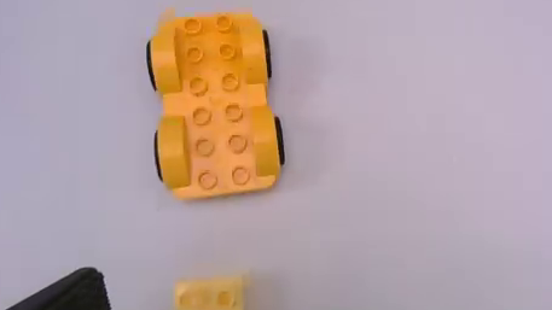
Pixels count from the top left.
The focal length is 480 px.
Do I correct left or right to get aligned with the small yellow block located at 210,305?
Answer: left
